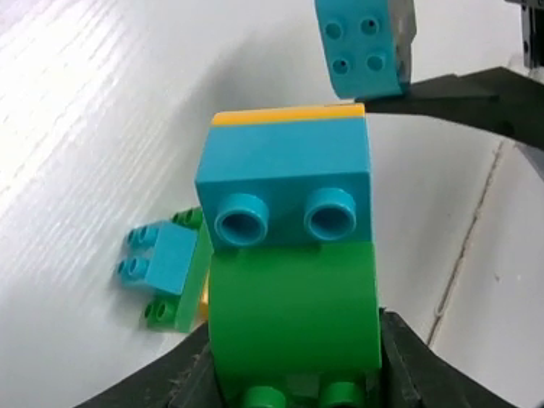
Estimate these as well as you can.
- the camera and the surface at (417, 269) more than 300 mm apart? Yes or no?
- Yes
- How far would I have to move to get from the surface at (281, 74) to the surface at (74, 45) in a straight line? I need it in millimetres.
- 122 mm
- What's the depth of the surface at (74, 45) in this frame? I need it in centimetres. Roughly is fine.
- 29 cm
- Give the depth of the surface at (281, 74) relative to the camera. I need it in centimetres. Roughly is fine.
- 36 cm
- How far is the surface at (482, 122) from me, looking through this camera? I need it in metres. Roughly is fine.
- 0.24 m
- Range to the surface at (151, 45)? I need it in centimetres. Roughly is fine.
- 32 cm
